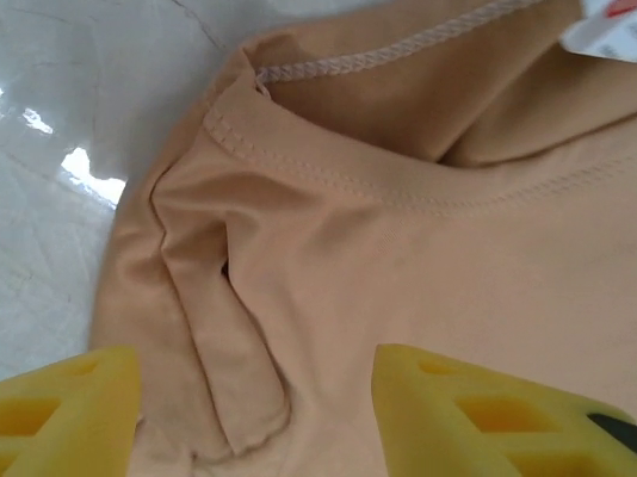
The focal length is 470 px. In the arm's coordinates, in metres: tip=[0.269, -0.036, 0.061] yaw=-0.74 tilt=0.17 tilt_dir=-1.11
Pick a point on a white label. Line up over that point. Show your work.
White label: pixel (605, 12)
Where the gripper would land: (232, 258)
Gap right in the image ≈ 0.083 m
Gap up in the image ≈ 0.059 m
Image right, in the arm's axes = (cos(yaw), sin(yaw)) = (cos(-0.74), sin(-0.74)) = (0.738, -0.674)
Image up, in the arm's axes = (-sin(yaw), cos(yaw)) = (0.674, 0.738)
Move = gap right × image right + gap up × image up = 0.083 × (0.738, -0.674) + 0.059 × (0.674, 0.738) = (0.101, -0.012) m
Target = tip + move = (0.269, -0.036) + (0.101, -0.012) = (0.370, -0.048) m
Distance to move = √(0.101² + (-0.012)²) = 0.102 m
Lined up before the move (within 0.02 m)? 0.102 ≥ 0.02, so no
